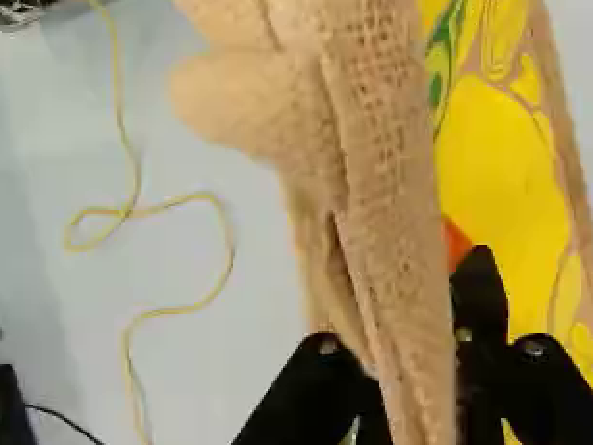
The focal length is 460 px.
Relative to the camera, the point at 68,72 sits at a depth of 1.5 m.
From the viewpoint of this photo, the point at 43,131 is 1.6 m away.
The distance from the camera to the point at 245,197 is 1.4 m.
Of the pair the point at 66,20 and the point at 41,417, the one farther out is the point at 41,417.
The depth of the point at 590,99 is 0.9 m.
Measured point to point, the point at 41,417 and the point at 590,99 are 2.0 m apart.
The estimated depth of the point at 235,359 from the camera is 1.5 m.
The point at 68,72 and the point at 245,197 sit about 0.7 m from each other.
